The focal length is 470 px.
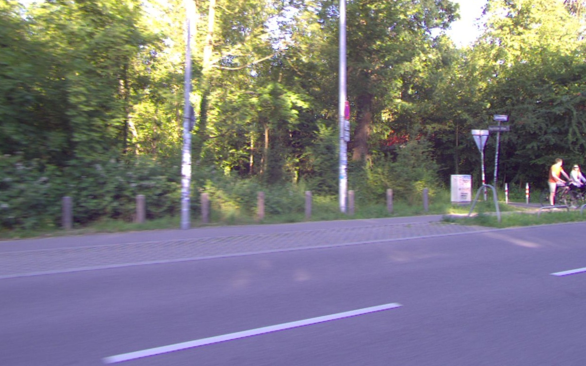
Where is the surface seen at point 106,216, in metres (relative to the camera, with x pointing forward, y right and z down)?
(10.97, -4.42, 0.75)

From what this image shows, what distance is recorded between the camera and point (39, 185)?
9382 millimetres

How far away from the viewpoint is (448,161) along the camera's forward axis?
31710mm

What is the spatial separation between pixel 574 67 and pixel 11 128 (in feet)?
83.6

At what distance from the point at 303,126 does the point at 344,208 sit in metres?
10.4

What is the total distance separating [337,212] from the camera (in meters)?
14.4

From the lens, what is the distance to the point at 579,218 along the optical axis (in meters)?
12.9

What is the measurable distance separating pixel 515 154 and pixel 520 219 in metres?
16.9

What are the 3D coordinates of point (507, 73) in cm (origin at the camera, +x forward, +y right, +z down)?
(2909, 1305, -646)

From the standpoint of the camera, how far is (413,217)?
13.1 metres

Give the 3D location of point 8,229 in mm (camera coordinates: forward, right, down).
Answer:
(9307, -5774, 919)

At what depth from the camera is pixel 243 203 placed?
13.3 m

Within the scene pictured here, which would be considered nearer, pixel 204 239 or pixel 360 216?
pixel 204 239

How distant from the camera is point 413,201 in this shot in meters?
18.8

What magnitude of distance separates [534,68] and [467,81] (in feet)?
12.3

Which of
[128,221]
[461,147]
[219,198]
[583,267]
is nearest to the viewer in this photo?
[583,267]

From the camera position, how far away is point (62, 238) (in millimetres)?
8613

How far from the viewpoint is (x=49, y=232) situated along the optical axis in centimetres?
960

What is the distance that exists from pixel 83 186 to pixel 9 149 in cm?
186

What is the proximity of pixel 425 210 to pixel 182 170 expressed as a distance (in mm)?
8065

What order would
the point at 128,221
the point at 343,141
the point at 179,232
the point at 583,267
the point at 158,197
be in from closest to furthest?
the point at 583,267
the point at 179,232
the point at 128,221
the point at 158,197
the point at 343,141

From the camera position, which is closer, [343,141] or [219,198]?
[219,198]

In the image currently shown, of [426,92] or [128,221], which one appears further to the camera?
[426,92]
